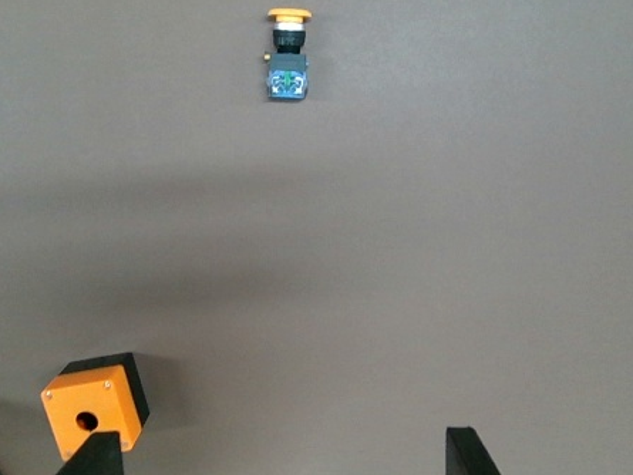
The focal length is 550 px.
Please determine how far apart the surface at (x=450, y=195) and the surface at (x=588, y=105) are. Report lengths in meters. Leave out the unit.
=> 0.156
From the camera, how far is the surface at (x=460, y=251)? Report lengths in meters. Leave out the unit.
=> 0.559
What's the distance to the surface at (x=423, y=384) from the camera position? Report lengths in meters. Leave out the unit.
=> 0.595
How far from the surface at (x=423, y=384) is the surface at (x=460, y=251)? Report lengths in meters. Leave out the unit.
=> 0.153
Estimate the camera's range to the surface at (x=319, y=445). Report lengths in meters. Leave out the unit.
=> 0.612
